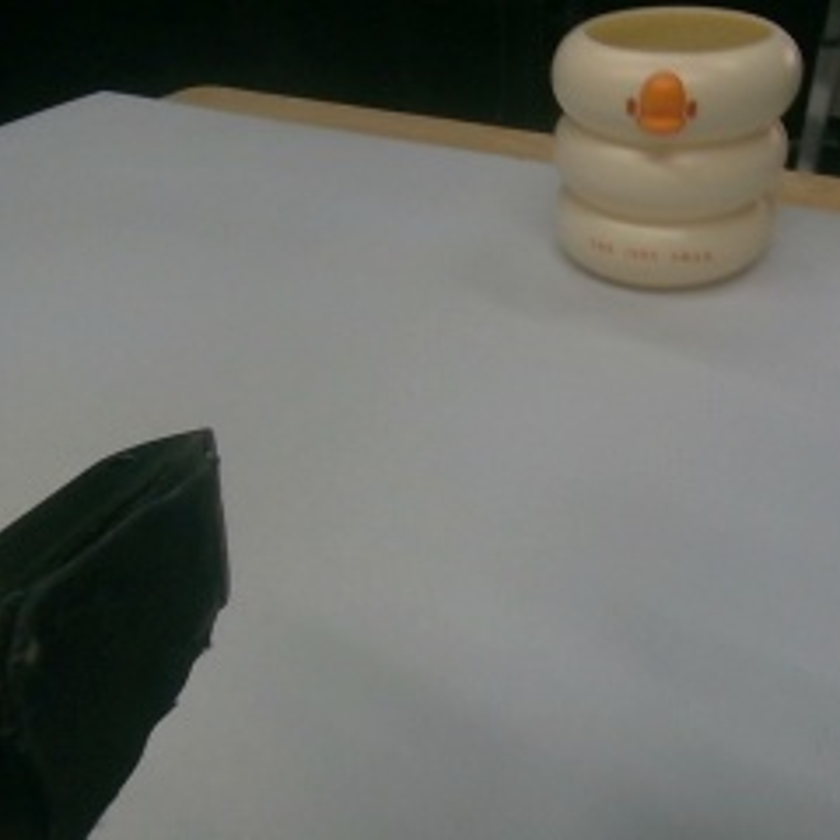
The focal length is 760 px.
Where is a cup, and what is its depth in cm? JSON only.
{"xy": [677, 78], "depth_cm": 28.2}
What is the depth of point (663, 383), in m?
0.291
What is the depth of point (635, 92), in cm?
28.9
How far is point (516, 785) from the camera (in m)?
0.176
